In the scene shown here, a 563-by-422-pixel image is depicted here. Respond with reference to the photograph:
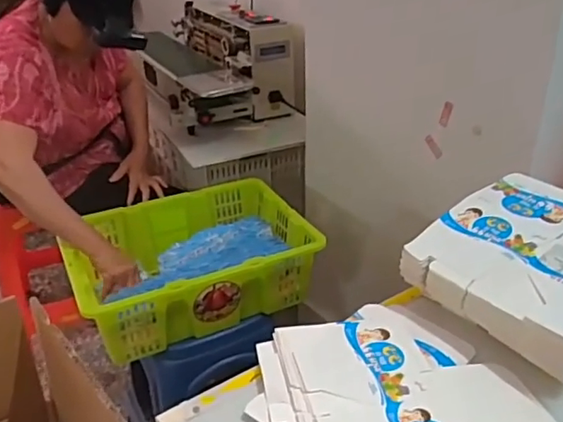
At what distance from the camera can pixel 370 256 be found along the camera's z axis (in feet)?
4.462

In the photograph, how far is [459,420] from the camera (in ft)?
1.942

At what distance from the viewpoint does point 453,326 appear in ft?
2.497

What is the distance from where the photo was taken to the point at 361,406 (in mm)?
607

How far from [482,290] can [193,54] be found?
4.355 ft

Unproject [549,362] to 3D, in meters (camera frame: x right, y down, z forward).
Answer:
(0.304, 0.172, 0.625)

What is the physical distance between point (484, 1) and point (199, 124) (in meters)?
0.817

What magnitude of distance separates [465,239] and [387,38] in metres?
0.554

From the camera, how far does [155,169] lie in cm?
180.7

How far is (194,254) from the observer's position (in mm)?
1203

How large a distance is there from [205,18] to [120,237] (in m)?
0.816

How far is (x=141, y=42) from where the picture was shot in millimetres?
1164

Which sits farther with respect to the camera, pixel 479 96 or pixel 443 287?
pixel 479 96

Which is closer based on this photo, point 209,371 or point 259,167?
point 209,371

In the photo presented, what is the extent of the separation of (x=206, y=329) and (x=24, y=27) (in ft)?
2.445

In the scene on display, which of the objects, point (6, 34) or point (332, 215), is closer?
point (6, 34)

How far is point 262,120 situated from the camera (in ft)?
5.233

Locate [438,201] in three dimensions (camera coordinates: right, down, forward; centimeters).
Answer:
(31.8, -2.0, 112.2)

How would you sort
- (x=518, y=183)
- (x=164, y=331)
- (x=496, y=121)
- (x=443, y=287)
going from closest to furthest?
(x=443, y=287)
(x=518, y=183)
(x=496, y=121)
(x=164, y=331)

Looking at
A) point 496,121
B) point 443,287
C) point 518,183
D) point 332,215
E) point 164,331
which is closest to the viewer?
point 443,287

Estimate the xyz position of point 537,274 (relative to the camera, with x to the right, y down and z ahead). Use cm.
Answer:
(30.8, 7.6, 66.3)

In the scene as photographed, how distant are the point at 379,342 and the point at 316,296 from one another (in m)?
0.880

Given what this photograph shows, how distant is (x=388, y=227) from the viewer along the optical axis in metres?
1.281
